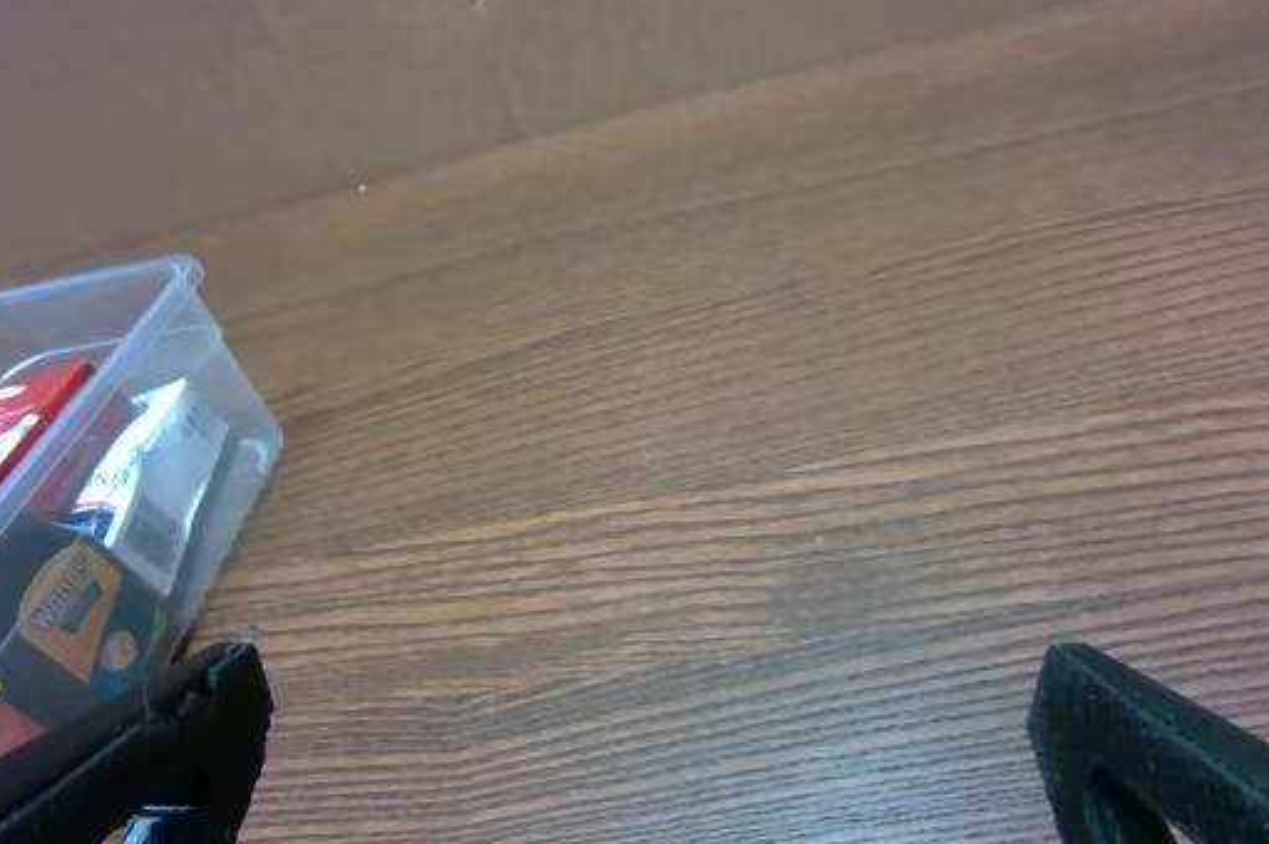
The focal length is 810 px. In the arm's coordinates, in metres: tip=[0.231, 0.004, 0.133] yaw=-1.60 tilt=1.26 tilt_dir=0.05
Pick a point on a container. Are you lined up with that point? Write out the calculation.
Container: pixel (175, 299)
Where the gripper would land if lowered straight down: below the picture
Gap right in the picture ≈ -0.209 m
Gap up in the picture ≈ 0.219 m
Picture right, in the arm's axes = (cos(yaw), sin(yaw)) = (cos(-1.60), sin(-1.60)) = (-0.029, -1.000)
Picture up, in the arm's axes = (-sin(yaw), cos(yaw)) = (1.000, -0.029)
Move = gap right × picture right + gap up × picture up = -0.209 × (-0.029, -1.000) + 0.219 × (1.000, -0.029) = (0.225, 0.203) m
New position = tip + move = (0.231, 0.004) + (0.225, 0.203) = (0.456, 0.207) m
Distance to move = √(0.225² + 0.203²) = 0.303 m
Lined up (within 0.02 m)? 0.303 ≥ 0.02, so no
